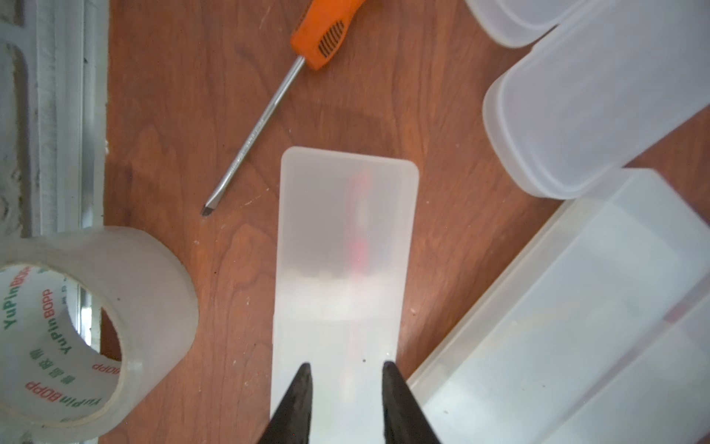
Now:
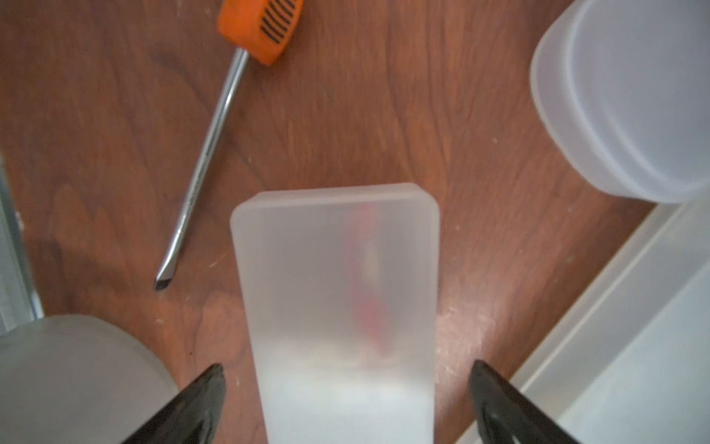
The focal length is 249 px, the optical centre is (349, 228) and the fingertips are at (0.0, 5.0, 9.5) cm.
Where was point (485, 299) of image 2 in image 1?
[442, 260]
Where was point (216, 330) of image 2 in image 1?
[239, 256]
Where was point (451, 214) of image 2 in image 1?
[424, 192]
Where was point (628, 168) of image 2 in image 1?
[537, 174]
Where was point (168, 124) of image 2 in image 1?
[237, 96]
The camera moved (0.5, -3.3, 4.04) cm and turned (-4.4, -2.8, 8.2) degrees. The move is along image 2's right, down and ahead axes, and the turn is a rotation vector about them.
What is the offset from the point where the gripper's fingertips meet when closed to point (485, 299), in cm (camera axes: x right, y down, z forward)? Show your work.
Same point in image 1: (442, 260)
Lens distortion: small
Corrected for the turn = (442, 260) rotated by (4.4, 2.8, -8.2) degrees = (458, 227)
Disparity in y = 227 - 299 = -72 px
Pixels from centre = 227 - 228 = -1 px
Depth = (focal length × move down - pixels from centre × move ahead) / disparity = (249 × (-3.3) - (-1) × 4.04) / (-72) = (-821.7 - (-4.04)) / (-72) = -817.66 / (-72) = 11.4 cm
Right of the camera ≈ 6.2 cm
Down from the camera ≈ 3.0 cm
Offset = (right, down, depth) - fingertips = (6.2, 3.0, 11.4) - (0.0, 5.0, 9.5) = (6.2, -2.0, 1.9) cm
If I closed now, would that point be between the fingertips? no
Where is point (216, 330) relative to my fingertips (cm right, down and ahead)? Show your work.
Same point in image 1: (239, 256)
Lens distortion: small
Corrected for the turn = (239, 256) rotated by (4.4, 2.8, -8.2) degrees = (258, 251)
Disparity in y = 251 - 330 = -79 px
Pixels from centre = 251 - 228 = 23 px
Depth = (focal length × move down - pixels from centre × move ahead) / disparity = (249 × (-3.3) - 23 × 4.04) / (-79) = (-821.7 - 92.92) / (-79) = -914.62 / (-79) = 11.6 cm
Right of the camera ≈ -6.2 cm
Down from the camera ≈ 4.4 cm
Offset = (right, down, depth) - fingertips = (-6.2, 4.4, 11.6) - (0.0, 5.0, 9.5) = (-6.2, -0.6, 2.1) cm
If I closed now, would that point be between the fingertips? no
